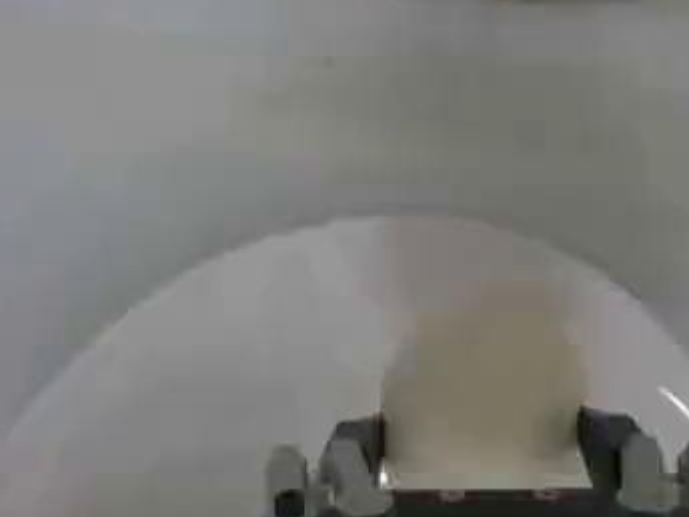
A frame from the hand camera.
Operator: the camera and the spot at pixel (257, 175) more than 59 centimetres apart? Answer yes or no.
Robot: no
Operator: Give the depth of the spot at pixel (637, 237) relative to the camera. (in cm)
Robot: approximately 29.1 centimetres
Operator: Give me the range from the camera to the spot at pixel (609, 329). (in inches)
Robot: approximately 10.4 inches
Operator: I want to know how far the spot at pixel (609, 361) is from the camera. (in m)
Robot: approximately 0.265 metres
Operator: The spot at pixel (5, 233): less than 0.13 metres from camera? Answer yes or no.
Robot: no
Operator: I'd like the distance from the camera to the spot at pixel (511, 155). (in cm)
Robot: approximately 28.7 centimetres
